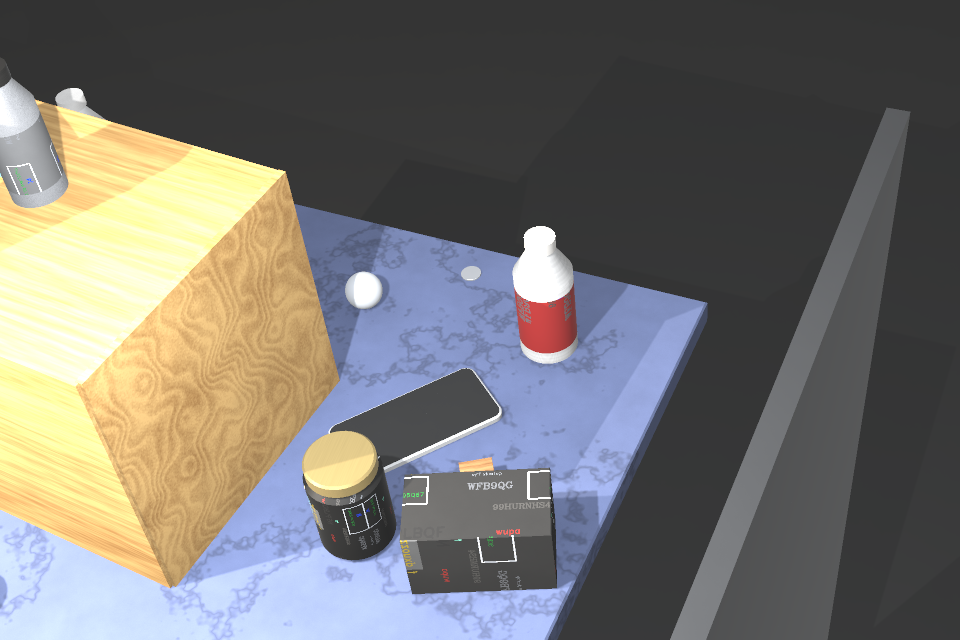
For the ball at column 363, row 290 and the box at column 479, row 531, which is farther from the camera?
the ball
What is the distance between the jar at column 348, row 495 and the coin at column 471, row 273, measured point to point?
38.7 centimetres
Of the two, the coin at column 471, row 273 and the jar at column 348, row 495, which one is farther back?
the coin
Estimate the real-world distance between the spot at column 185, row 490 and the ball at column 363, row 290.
32.3 centimetres
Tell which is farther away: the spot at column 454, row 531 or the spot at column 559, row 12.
the spot at column 559, row 12
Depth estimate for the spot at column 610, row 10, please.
304.9 centimetres
